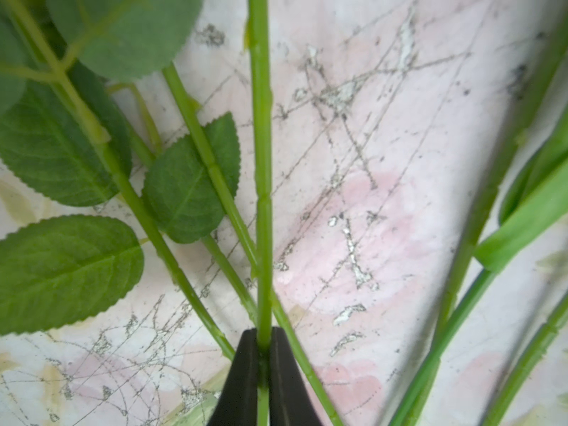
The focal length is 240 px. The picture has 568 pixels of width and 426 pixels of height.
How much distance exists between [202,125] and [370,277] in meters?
0.100

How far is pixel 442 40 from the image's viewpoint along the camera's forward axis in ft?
0.279

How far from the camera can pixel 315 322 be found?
12.9 centimetres

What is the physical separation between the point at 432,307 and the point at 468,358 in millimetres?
45

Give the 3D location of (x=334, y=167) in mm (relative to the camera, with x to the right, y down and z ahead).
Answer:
(20, -17, 99)

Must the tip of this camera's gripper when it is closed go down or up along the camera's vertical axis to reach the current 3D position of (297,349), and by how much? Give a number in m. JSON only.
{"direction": "down", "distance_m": 0.021}

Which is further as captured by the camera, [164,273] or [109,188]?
[164,273]

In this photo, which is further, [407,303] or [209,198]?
[407,303]

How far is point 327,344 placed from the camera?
0.444ft

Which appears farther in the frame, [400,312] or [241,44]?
[400,312]

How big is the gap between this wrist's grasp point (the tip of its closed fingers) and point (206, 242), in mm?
45

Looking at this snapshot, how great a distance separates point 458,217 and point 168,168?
0.399 ft

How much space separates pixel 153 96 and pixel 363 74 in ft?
0.251

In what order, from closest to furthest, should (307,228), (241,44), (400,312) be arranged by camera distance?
1. (241,44)
2. (307,228)
3. (400,312)

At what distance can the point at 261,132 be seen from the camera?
90 millimetres

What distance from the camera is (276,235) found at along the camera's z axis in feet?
0.356

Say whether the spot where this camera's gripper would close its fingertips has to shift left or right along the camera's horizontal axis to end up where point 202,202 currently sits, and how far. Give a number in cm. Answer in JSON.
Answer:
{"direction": "left", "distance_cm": 2.4}

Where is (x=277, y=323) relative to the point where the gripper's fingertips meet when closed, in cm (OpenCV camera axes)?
(0.4, 0.5, 2.9)

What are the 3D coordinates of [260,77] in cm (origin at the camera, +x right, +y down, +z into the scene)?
(-0.9, -4.5, 8.4)

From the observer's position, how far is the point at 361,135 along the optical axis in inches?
3.73

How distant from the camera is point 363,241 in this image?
113mm

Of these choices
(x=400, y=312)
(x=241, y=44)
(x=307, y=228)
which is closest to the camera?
(x=241, y=44)

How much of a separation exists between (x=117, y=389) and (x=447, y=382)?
198 mm

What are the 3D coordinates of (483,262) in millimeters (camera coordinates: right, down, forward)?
(79, 19, 104)

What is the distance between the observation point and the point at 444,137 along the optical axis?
0.098m

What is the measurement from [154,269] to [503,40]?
0.159 m

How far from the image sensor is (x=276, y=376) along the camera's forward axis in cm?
7.0
